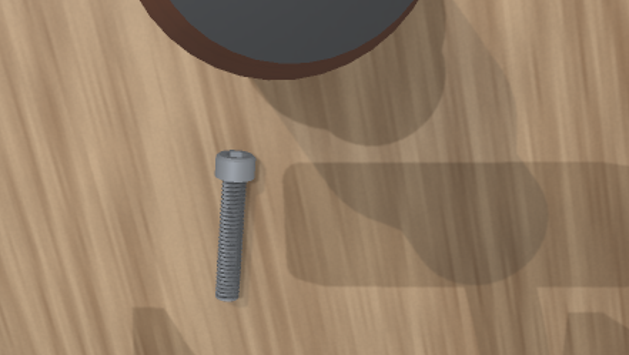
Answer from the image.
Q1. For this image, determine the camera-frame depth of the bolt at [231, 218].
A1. 0.197 metres

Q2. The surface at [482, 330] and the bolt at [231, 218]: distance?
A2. 0.071 metres

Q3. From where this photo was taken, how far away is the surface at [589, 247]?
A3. 0.214 metres

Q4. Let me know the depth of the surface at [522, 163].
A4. 0.206 metres

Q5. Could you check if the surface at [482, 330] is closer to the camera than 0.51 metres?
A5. yes

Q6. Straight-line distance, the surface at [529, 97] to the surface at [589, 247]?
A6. 0.041 metres

